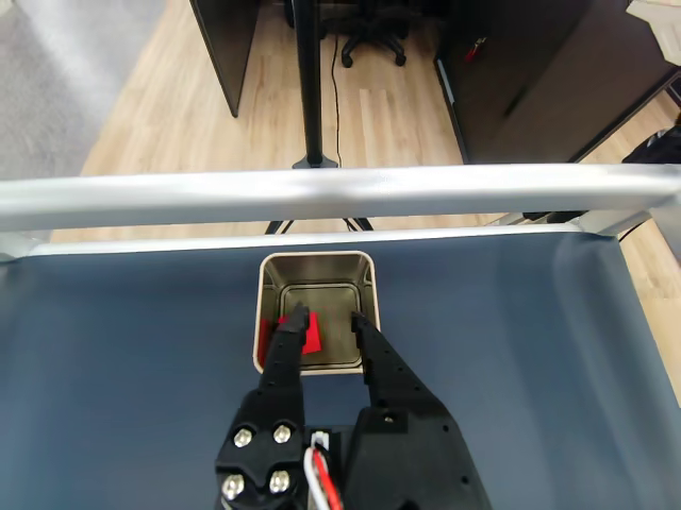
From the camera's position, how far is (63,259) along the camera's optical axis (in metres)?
0.24

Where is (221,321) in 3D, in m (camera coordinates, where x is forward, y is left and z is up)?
(0.231, 0.098, -0.059)

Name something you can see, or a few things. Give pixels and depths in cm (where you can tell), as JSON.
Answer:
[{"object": "container", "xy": [318, 274], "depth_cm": 19.9}, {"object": "office chair", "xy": [393, 46], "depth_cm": 140.5}, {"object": "cube", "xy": [312, 336]}, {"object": "wooden floor", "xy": [190, 105], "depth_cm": 131.4}]

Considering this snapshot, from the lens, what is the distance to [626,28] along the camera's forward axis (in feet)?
1.85

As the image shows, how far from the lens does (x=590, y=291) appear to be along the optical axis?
254mm

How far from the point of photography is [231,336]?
22.7cm

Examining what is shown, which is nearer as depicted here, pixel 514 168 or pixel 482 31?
pixel 514 168

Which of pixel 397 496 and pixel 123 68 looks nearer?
pixel 397 496

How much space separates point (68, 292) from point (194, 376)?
142mm

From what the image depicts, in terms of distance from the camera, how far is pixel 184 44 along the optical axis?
1503 millimetres

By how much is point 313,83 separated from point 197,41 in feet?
5.61

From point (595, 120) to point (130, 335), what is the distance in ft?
3.41

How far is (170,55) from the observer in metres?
1.46

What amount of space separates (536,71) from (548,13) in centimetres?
14.6

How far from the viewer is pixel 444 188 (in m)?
0.19

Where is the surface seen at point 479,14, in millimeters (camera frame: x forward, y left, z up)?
(1036, -591, 972)

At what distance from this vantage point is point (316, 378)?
22.0cm
